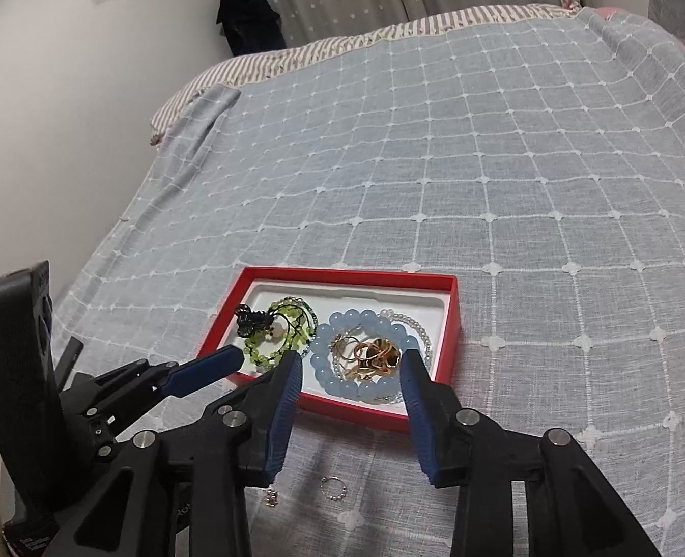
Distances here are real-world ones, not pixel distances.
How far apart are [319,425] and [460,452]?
16.6cm

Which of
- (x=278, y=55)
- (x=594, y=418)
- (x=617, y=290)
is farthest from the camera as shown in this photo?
(x=278, y=55)

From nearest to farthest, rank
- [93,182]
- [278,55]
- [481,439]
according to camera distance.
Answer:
[481,439] < [278,55] < [93,182]

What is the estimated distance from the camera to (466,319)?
22.4 centimetres

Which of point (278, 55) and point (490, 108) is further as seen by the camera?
point (278, 55)

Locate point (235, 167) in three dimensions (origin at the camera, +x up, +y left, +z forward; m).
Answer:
(0.250, 0.244, 0.650)

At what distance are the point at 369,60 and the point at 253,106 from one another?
0.356 m

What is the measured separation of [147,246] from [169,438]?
61.5 centimetres

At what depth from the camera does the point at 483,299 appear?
23.0cm

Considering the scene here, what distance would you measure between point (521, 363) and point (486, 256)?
10.6cm

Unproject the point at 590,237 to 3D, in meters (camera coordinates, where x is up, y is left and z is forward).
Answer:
(0.039, -0.228, 0.221)

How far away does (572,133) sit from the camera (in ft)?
1.092

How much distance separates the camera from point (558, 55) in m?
0.386

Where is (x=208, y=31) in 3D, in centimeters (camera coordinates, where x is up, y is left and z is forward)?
(196.7, 109.6, 174.4)

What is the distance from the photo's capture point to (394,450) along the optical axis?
18.0 cm

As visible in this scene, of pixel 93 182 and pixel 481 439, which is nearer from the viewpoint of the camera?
pixel 481 439

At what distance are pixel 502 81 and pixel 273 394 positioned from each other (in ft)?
2.065

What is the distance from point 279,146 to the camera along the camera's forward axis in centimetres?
63.6

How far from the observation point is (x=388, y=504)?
0.156 meters

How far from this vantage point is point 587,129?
1.060 feet

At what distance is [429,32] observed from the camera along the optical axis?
58.5cm

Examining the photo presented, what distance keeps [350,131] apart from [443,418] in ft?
1.871

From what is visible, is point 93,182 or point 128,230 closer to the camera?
point 128,230
